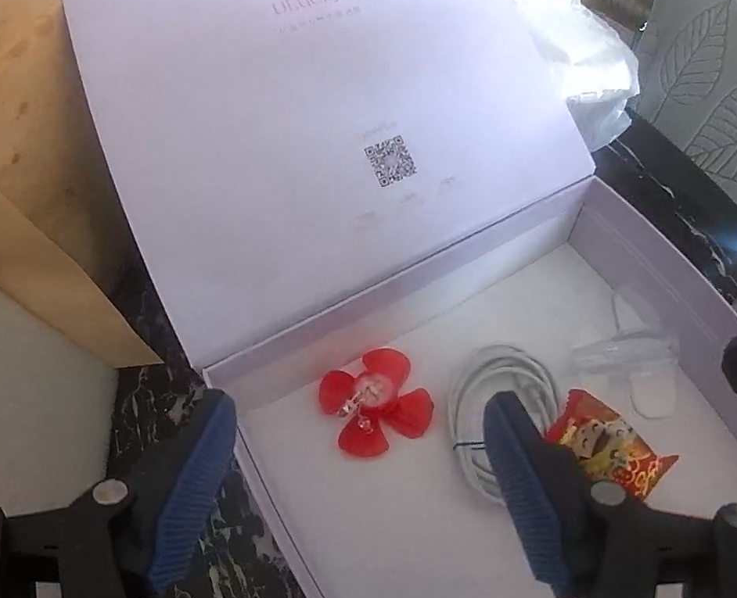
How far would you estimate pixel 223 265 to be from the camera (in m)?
0.19

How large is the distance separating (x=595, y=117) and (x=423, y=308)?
6.35 inches

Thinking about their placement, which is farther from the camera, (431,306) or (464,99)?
(431,306)

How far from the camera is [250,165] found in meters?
0.19

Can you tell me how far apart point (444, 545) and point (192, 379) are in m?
0.15

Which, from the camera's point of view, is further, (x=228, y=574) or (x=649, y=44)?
(x=649, y=44)

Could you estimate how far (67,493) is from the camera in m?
0.18

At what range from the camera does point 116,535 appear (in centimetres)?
6.7

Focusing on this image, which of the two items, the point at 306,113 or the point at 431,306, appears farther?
the point at 431,306

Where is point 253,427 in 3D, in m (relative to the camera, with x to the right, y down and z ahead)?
(-0.056, 0.064, 0.225)

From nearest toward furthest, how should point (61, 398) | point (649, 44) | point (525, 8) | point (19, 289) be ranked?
point (19, 289), point (61, 398), point (525, 8), point (649, 44)

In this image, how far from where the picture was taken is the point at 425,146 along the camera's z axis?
207 millimetres

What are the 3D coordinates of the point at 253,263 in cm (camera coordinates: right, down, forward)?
(-4.6, -1.4, 18.9)

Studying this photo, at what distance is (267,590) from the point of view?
0.19m

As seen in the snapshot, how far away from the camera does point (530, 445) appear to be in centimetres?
9.3

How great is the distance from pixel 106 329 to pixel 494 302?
0.669 feet

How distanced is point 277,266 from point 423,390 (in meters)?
0.09

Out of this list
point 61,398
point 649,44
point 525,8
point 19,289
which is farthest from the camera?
point 649,44

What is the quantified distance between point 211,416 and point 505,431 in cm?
6.6

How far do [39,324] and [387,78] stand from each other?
0.671ft

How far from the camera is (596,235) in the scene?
0.25 metres

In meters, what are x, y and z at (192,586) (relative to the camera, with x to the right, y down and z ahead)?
(-0.081, 0.137, 0.185)

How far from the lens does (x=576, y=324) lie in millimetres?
249
